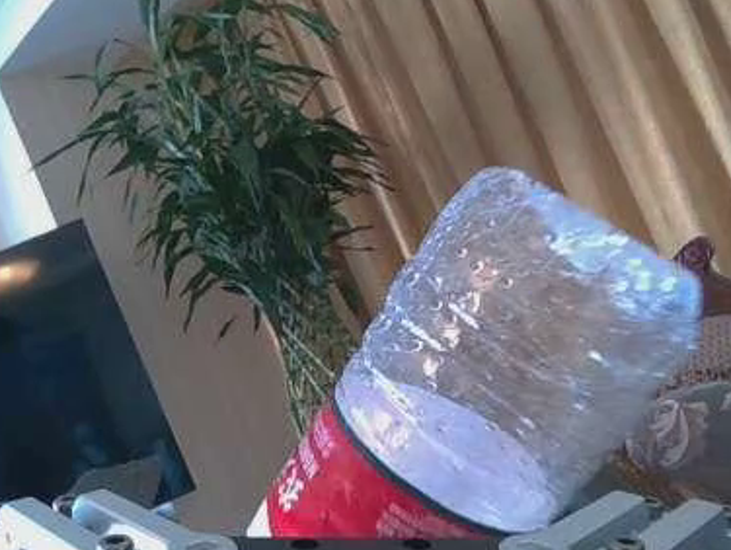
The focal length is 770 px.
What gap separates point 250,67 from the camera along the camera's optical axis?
219.1cm

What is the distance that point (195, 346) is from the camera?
9.500 ft

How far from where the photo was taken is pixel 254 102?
2.20 m

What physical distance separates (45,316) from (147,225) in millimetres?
659

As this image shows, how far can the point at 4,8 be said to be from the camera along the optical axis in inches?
96.09

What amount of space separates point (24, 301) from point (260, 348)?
40.80 inches

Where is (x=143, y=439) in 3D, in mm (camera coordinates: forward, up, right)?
(2348, -520, -701)

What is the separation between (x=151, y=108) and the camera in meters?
2.19

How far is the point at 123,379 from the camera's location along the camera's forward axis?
7.745ft

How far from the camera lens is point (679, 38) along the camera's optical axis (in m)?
2.09

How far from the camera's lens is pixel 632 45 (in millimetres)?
2166

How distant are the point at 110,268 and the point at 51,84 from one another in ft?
2.41

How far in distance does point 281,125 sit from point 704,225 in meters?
1.18

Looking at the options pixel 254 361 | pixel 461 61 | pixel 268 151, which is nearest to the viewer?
pixel 268 151

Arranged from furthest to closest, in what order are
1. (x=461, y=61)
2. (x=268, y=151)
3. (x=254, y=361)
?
(x=254, y=361), (x=461, y=61), (x=268, y=151)

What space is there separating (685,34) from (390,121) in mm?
953

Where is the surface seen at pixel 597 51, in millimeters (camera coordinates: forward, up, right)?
(2222, 629, 650)

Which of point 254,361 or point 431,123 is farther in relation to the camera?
point 254,361

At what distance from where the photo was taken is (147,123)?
7.325 feet

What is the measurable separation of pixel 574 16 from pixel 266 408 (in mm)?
1800

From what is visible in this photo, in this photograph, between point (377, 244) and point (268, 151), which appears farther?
point (377, 244)

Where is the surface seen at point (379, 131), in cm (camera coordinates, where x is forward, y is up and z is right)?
(268.6, 49.8, 4.4)
